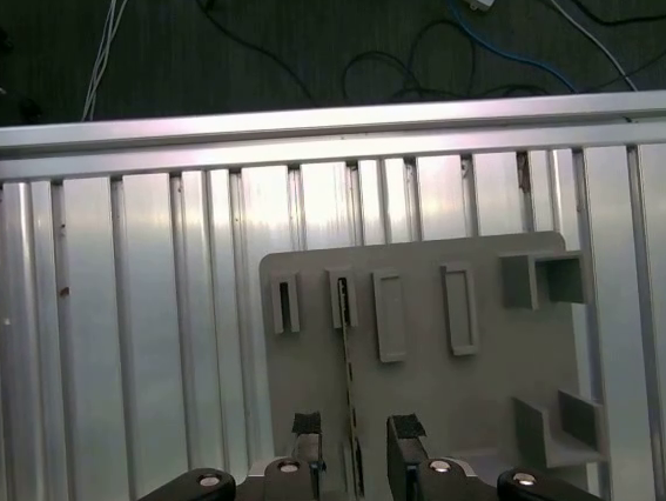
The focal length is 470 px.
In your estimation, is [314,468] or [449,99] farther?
[449,99]

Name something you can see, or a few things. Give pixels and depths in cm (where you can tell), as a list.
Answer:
- cable-strewn dark floor (304,25)
- flat grey plastic holder plate (492,373): 30.9 cm
- ribbed aluminium table (153,320): 30.7 cm

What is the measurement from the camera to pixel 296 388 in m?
0.302

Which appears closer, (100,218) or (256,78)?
(100,218)

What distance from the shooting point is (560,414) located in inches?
12.10

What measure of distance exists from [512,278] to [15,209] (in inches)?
13.03

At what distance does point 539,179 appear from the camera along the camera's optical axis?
0.325 meters

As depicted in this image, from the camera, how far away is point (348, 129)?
32.2 centimetres

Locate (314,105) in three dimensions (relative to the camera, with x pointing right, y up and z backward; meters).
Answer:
(-0.048, 0.366, -1.174)

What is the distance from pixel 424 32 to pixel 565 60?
37.5cm

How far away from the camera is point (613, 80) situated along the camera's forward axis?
1.210m

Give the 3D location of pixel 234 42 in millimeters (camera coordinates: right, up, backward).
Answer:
(-250, 525, -1173)

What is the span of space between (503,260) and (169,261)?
222mm

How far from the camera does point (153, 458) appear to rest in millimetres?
303

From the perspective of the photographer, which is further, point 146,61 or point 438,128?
point 146,61

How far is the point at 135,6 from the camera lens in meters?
1.171

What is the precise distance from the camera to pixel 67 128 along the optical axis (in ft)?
1.008

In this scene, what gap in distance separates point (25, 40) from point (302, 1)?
709 millimetres
